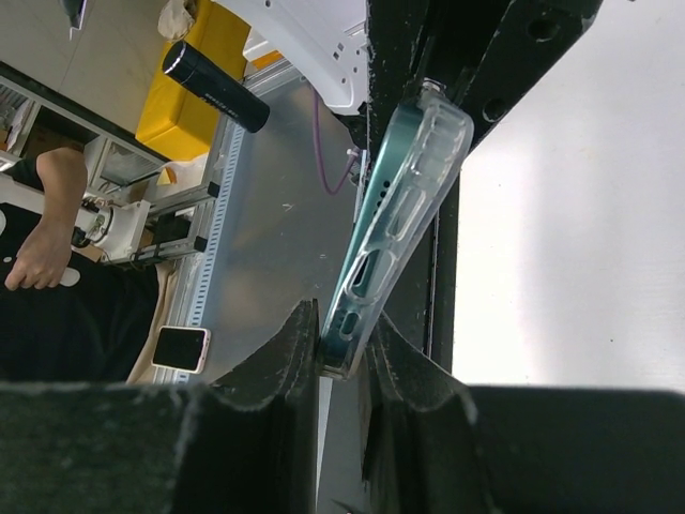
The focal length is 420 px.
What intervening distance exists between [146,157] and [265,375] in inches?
108.21

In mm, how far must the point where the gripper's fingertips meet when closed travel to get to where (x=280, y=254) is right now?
538

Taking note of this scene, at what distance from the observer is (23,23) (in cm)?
202.6

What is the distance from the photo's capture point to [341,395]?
522mm

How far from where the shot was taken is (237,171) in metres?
0.834

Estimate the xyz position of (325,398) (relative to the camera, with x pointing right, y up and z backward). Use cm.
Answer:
(-2.3, -17.8, -53.5)

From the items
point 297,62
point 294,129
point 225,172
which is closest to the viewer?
point 297,62

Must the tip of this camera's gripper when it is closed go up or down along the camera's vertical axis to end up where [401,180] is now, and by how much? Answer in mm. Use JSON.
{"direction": "up", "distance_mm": 35}

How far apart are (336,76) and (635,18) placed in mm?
330

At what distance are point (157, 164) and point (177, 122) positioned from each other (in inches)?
18.48

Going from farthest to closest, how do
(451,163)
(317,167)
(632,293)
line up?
(317,167) → (632,293) → (451,163)

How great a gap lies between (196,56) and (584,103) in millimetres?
617

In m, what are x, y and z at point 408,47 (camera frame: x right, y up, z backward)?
(0.021, 0.069, -0.135)

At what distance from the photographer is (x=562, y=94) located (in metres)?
0.472

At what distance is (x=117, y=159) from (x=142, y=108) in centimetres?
35.9

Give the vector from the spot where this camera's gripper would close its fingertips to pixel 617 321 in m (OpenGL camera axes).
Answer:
(0.249, -0.038, -0.225)

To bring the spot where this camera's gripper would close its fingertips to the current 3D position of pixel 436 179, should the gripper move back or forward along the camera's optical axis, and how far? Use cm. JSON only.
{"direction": "back", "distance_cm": 5.9}

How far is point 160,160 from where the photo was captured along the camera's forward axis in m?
2.482

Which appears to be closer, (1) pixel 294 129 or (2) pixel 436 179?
(2) pixel 436 179

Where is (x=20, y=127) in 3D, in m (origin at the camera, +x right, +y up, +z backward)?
(-1.630, 0.666, -2.079)

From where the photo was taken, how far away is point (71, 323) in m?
0.818

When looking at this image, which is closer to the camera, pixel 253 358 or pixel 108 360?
pixel 253 358

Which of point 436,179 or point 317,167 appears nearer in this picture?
point 436,179

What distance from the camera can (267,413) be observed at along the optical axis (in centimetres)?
4.1

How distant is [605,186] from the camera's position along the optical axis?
1.363 feet

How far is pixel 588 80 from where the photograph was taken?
1.504 feet

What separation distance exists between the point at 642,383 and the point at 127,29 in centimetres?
291.4
